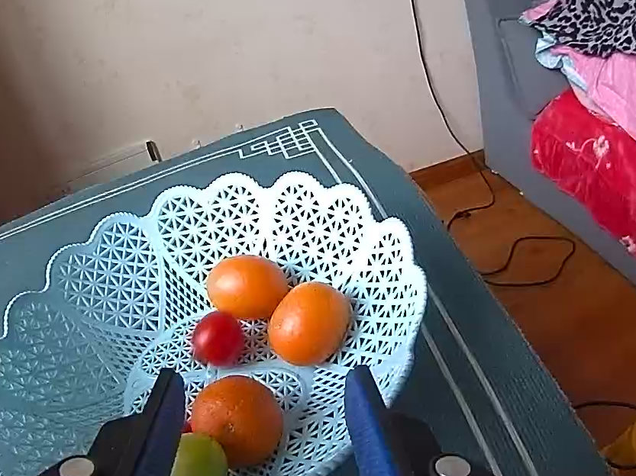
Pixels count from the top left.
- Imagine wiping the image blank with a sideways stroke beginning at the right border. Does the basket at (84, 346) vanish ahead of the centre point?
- No.
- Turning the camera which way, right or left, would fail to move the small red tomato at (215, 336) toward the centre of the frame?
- Right.
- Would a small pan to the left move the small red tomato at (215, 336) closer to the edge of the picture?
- No.
